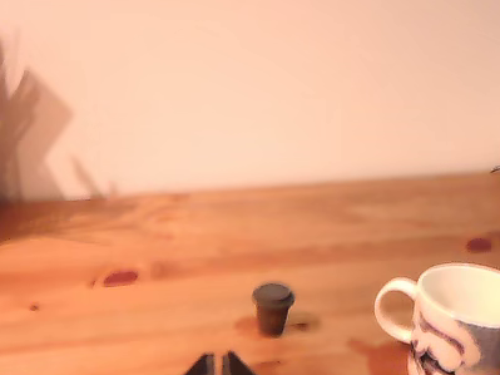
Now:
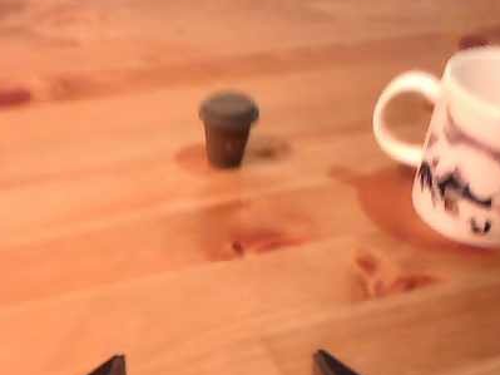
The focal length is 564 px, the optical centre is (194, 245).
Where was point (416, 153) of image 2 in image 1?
[407, 333]
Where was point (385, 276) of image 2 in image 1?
out of view
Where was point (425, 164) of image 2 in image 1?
[411, 343]
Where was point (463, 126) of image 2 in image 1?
[427, 319]
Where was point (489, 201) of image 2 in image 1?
[453, 373]
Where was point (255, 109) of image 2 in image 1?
[292, 295]
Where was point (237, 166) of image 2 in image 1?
[279, 334]
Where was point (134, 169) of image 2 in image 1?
[205, 333]
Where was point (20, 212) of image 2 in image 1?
[127, 359]
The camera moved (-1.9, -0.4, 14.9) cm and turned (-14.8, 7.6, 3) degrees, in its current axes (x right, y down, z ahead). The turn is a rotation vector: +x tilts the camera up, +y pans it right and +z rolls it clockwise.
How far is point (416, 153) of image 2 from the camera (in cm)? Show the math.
Same point in image 1: (407, 333)
Lens distortion: small
Corrected for the turn = (407, 333) rotated by (14.8, -7.6, -3) degrees = (324, 177)
Disparity in x = 324 - 416 = -92 px
Pixels from centre = 324 - 194 = 130 px
Depth = (focal length · move right - pixels from centre · move ahead) / disparity = (564 · (-1.9) - 130 · 14.9) / (-92) = (-1071.6 - 1937) / (-92) = -3008.6 / (-92) = 32.7 cm
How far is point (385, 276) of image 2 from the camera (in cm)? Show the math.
Same point in image 1: out of view, so can't triangulate
Estimated depth ≈ 29.3 cm
